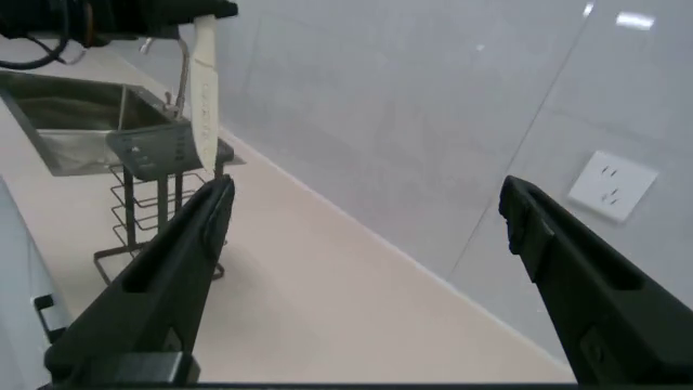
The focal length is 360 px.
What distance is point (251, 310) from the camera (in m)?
0.507

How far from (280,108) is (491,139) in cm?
61.0

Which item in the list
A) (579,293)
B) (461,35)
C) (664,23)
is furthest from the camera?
(461,35)

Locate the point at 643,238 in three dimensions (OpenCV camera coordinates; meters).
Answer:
(0.466, 0.068, 0.538)

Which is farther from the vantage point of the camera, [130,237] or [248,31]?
[248,31]

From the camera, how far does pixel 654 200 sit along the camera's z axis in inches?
20.60

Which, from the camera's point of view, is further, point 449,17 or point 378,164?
point 378,164

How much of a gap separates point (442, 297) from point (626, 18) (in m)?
0.526

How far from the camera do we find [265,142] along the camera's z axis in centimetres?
108.2

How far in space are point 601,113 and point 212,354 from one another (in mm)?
666

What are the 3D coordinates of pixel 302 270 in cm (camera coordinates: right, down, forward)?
(-7.1, 13.1, 61.2)

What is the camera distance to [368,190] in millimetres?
865

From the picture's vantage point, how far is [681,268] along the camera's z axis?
515 millimetres

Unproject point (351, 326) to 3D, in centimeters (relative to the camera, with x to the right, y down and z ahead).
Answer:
(1.2, 19.9, 53.0)

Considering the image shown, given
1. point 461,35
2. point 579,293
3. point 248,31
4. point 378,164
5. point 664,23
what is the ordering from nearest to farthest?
point 579,293 → point 664,23 → point 461,35 → point 378,164 → point 248,31

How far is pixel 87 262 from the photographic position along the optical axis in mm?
508

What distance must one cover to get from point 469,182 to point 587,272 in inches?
25.83

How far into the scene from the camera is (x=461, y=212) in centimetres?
72.1

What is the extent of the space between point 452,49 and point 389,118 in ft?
0.635

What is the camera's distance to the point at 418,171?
770mm

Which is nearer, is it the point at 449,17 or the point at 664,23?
the point at 664,23

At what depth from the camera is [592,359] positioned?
74mm

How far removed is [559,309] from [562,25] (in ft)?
2.093
